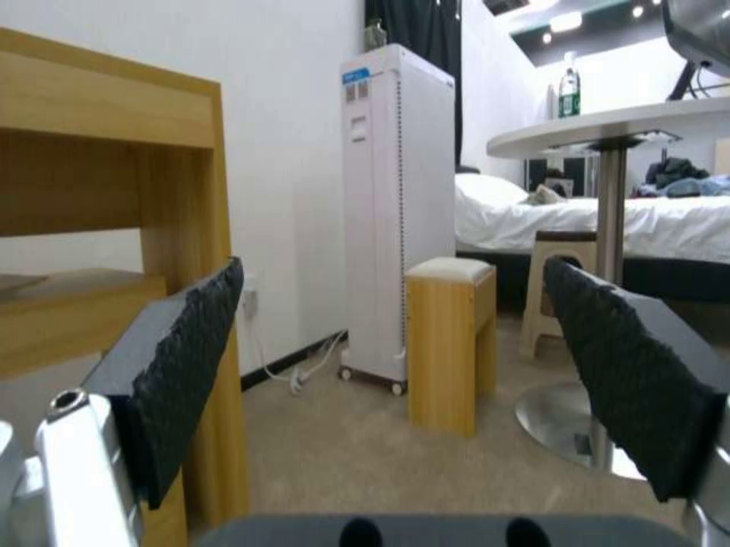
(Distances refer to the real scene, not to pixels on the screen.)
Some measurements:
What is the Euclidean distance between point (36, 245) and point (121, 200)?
31.9 cm
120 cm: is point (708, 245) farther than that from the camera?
yes
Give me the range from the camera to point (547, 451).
113.1 cm
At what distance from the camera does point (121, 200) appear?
92.5 cm
